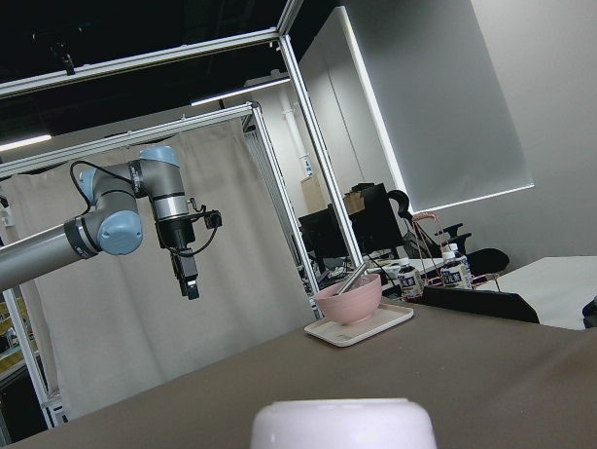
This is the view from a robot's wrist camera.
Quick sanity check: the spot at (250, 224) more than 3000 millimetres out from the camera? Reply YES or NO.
NO
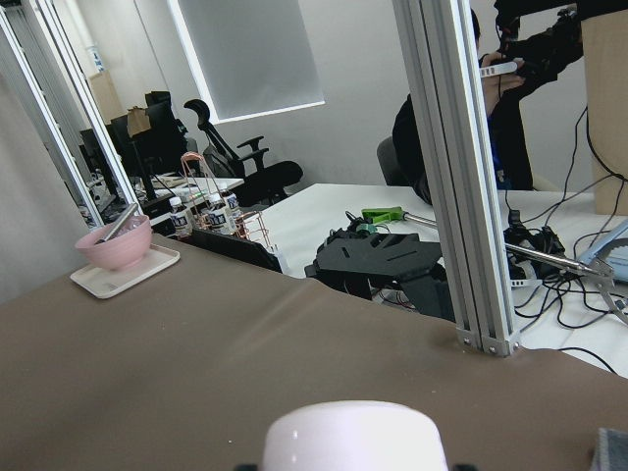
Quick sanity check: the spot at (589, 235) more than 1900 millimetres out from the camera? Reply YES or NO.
NO
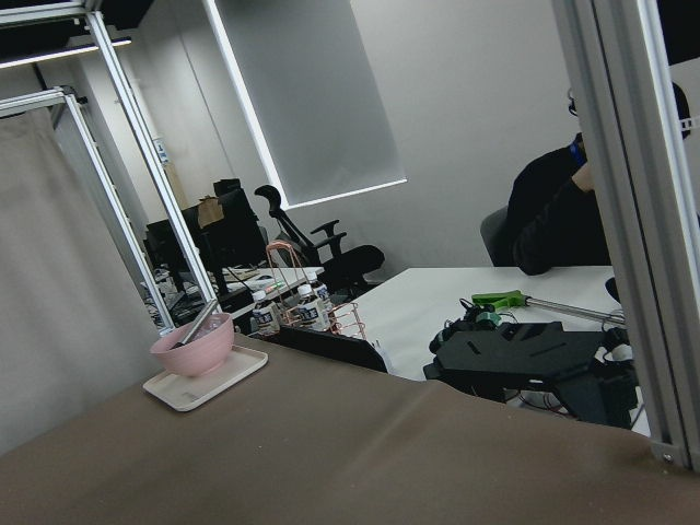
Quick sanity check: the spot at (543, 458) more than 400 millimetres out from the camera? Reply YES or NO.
YES
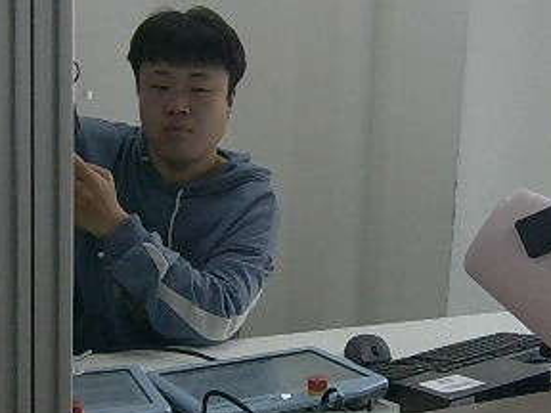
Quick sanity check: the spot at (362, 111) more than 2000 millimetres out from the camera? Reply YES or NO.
YES
